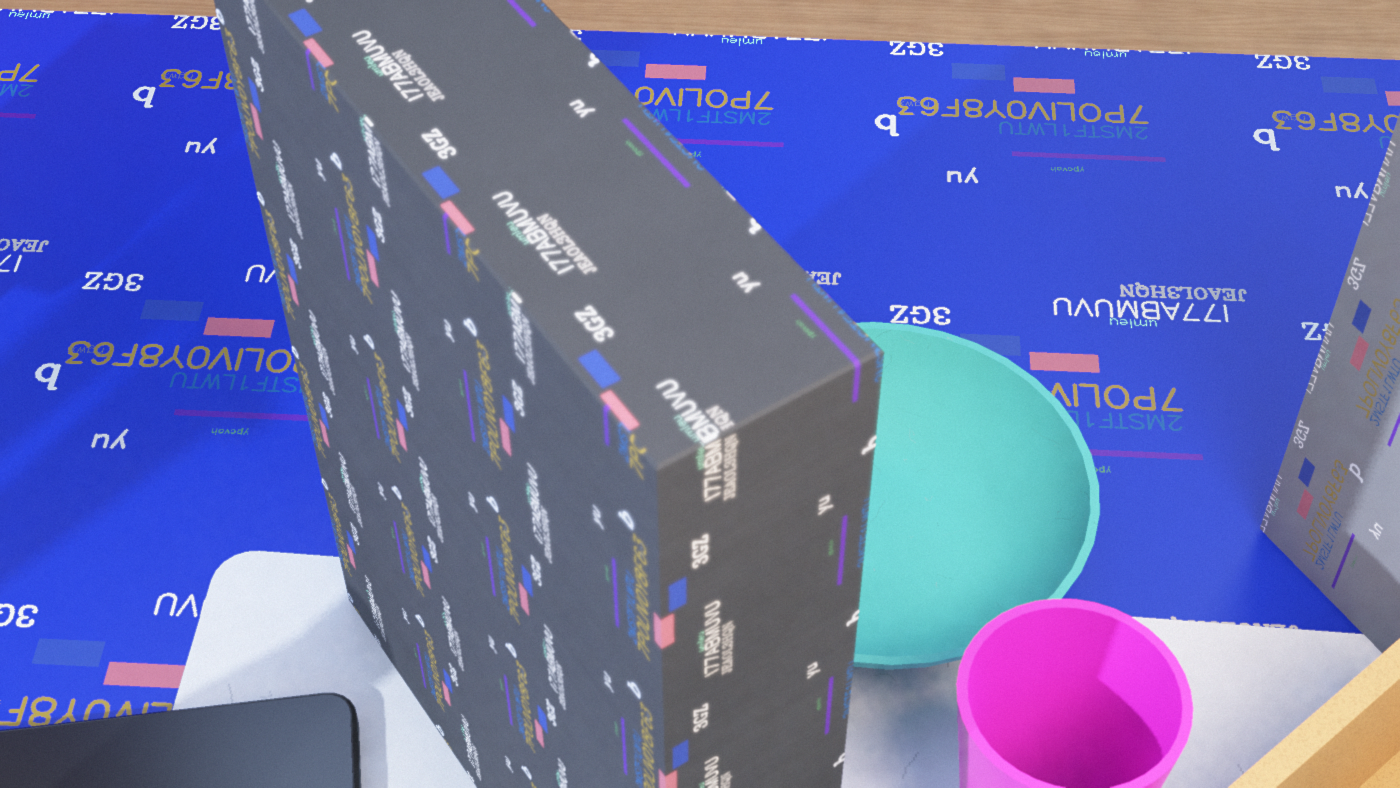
- Give the depth of point <11, 105> relative to the camera. (Unit: inches) Leave out the unit.
= 34.6
- Estimate depth: point <92, 554>. (Unit: inches) Leave out the unit.
= 28.6
- depth of point <168, 223>
(Unit: inches) Leave out the unit.
= 32.8
- How far is point <1274, 281> from me, looking through this camera, in inches? Leave out the unit.
= 32.0
